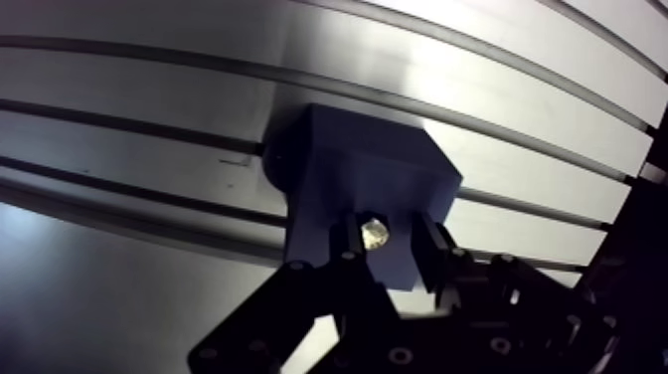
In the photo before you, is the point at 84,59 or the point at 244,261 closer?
the point at 84,59

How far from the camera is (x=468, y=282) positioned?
109mm

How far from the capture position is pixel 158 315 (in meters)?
0.295

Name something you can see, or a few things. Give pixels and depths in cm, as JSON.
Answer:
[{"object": "blue block", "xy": [369, 179], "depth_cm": 17.3}]

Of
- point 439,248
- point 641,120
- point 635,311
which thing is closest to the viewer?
point 439,248

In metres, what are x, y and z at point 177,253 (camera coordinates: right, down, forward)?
(-0.104, 0.046, 0.264)

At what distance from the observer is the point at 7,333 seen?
1.057 feet

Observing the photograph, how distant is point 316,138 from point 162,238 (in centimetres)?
15.5

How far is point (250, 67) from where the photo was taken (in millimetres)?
221

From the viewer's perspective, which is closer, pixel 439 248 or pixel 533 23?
pixel 439 248

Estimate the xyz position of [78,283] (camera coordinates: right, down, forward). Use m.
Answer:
(-0.212, 0.082, 0.280)

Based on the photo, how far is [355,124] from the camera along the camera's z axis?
20.8 centimetres

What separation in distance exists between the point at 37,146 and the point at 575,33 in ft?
1.308

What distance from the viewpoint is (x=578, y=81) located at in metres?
0.219

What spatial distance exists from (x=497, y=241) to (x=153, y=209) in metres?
0.265

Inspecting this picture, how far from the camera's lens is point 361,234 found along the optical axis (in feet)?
0.516

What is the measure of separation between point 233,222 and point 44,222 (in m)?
0.162

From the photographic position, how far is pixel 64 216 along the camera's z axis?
0.250 m
